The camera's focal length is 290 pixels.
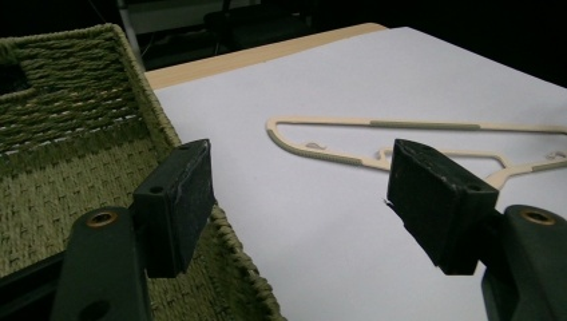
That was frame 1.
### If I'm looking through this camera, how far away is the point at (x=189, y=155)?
Roughly 9.4 cm

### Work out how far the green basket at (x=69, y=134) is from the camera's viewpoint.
Roughly 32.3 cm

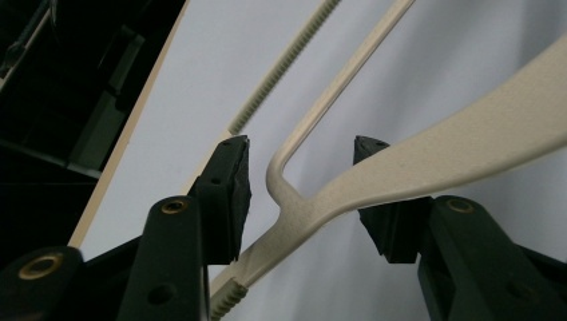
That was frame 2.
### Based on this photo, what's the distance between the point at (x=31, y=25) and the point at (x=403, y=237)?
Roughly 142.7 cm

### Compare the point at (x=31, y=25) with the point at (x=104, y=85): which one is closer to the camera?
The point at (x=104, y=85)

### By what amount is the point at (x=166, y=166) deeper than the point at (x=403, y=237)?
Roughly 20.3 cm

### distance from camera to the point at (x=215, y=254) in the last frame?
Roughly 8.5 cm

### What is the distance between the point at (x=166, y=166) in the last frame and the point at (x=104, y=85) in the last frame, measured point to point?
Roughly 79.2 cm

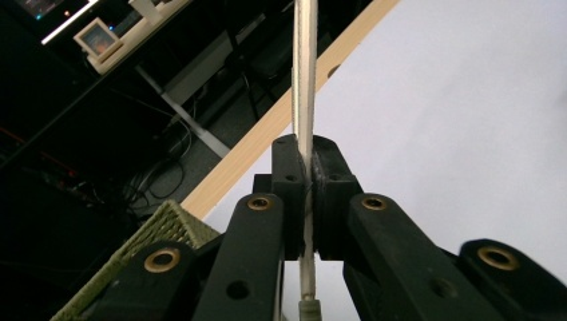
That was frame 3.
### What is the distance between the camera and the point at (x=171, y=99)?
Roughly 161.9 cm

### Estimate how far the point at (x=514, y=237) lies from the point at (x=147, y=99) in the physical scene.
Roughly 179.8 cm

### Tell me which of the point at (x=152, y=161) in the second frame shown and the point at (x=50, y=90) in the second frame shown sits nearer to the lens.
The point at (x=152, y=161) in the second frame shown

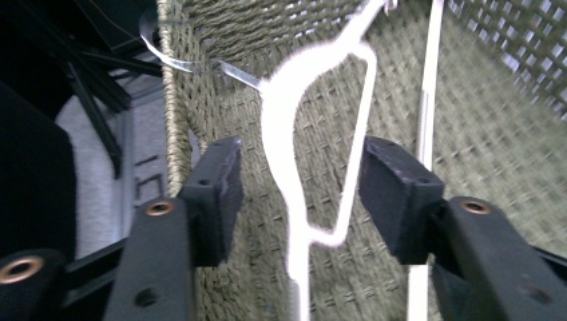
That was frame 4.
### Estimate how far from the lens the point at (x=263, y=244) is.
Roughly 21.6 cm

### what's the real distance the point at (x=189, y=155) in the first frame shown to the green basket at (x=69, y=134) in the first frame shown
Roughly 31.2 cm

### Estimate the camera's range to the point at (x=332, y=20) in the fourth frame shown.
Roughly 30.9 cm

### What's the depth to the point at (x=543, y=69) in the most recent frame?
Roughly 21.8 cm

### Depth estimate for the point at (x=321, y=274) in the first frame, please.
Roughly 23.4 cm

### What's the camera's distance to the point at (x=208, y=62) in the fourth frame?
Roughly 29.0 cm

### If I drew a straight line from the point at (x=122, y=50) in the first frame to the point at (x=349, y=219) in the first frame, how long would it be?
Roughly 27.2 cm

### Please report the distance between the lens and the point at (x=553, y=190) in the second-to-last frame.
Roughly 27.6 cm

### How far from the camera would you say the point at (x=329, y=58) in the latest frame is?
Roughly 29.2 cm

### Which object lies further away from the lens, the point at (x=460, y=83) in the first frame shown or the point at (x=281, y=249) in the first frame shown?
The point at (x=460, y=83) in the first frame shown

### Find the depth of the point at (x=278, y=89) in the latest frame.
Roughly 28.6 cm

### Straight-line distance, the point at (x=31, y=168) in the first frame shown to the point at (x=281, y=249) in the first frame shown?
Roughly 26.8 cm

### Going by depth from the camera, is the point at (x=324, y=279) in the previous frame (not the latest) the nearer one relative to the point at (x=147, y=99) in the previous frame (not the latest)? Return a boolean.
True

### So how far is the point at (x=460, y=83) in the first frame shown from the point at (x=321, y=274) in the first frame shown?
Roughly 44.2 cm

